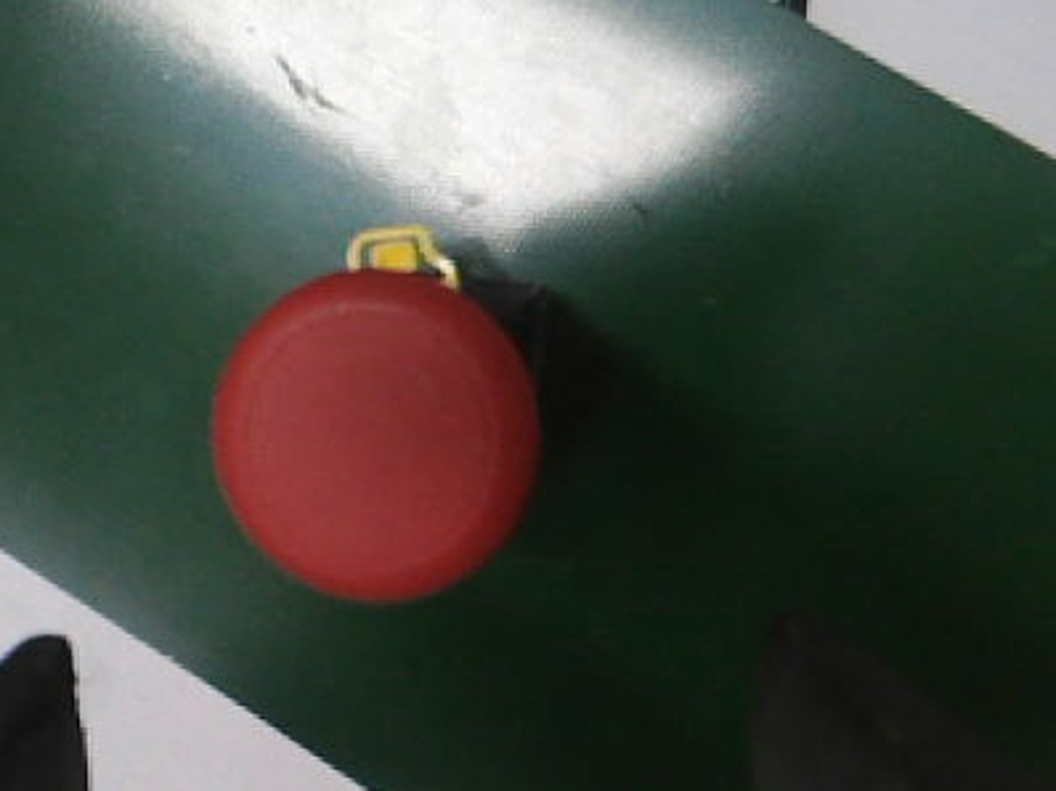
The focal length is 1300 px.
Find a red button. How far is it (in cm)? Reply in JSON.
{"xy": [375, 412], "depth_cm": 14.0}
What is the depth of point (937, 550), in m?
0.21
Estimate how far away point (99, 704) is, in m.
0.31
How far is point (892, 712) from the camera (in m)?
0.09
